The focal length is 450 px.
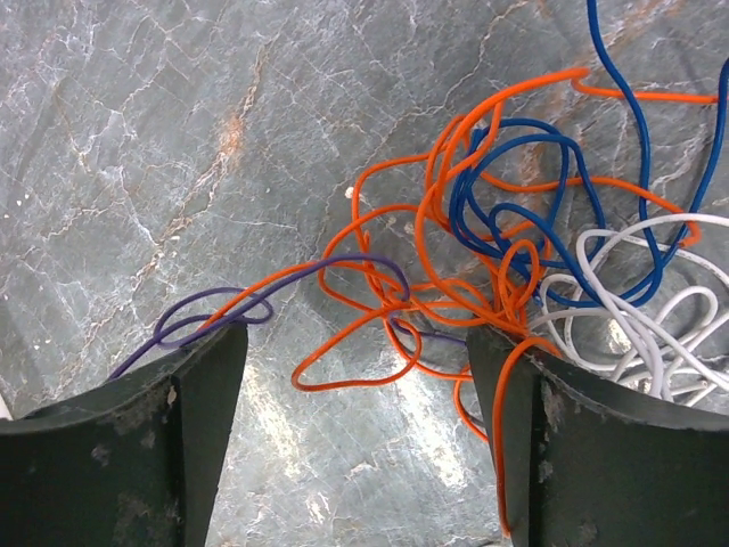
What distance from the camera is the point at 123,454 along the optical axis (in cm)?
7.3

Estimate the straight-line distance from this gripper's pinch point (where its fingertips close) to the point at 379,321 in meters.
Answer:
0.018

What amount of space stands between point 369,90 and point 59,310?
19.3 centimetres

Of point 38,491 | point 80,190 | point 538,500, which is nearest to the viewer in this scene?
point 38,491

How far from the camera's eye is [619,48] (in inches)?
4.95

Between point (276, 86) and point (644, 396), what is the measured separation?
5.92 inches

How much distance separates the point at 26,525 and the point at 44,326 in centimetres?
21.7

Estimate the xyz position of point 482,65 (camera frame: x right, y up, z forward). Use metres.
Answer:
(0.038, 0.066, 0.139)

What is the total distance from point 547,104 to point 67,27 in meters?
0.206

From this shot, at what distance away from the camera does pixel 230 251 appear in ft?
0.602

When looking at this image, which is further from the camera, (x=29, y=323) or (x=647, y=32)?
(x=29, y=323)

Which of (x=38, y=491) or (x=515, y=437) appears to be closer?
(x=38, y=491)

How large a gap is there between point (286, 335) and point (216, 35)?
0.120 m

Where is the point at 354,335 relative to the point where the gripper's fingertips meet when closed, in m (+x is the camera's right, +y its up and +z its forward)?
(-0.001, -0.005, 0.020)

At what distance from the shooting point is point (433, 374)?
15.9cm

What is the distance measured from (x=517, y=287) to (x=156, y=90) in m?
0.164

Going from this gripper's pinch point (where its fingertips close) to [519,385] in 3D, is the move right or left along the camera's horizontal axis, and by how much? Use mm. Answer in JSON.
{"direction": "right", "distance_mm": 39}

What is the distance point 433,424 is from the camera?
0.537ft

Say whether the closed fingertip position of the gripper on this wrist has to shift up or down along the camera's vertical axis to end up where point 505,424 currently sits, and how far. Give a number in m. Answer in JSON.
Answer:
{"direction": "down", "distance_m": 0.021}

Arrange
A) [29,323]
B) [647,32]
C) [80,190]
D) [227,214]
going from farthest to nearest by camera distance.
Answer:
[29,323] → [80,190] → [227,214] → [647,32]

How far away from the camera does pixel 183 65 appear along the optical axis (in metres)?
0.178

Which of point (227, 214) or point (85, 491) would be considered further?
point (227, 214)

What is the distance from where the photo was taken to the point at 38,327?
0.236 meters

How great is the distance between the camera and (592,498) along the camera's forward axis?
2.82 inches

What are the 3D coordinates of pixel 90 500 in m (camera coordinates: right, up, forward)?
(-0.040, -0.033, 0.064)

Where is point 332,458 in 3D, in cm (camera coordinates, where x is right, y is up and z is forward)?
(-1.3, -7.6, 18.2)

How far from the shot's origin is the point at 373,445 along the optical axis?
0.174 metres
